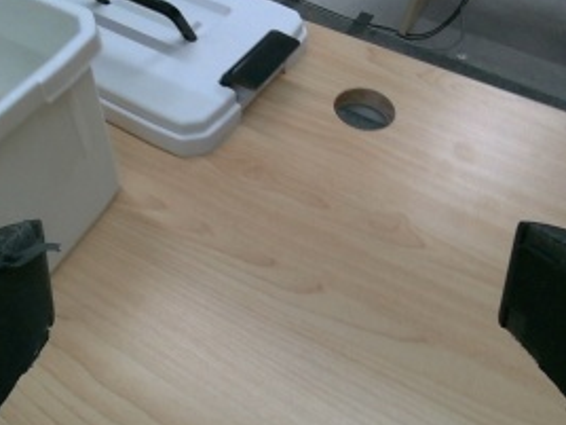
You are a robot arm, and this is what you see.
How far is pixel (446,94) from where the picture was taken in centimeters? 39.7 cm
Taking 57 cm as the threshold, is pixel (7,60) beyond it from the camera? no
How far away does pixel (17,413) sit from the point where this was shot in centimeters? 22.3 cm
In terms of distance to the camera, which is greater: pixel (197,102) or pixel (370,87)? pixel (370,87)
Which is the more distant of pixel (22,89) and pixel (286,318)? pixel (286,318)
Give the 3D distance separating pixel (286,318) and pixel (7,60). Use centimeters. 22.9 cm
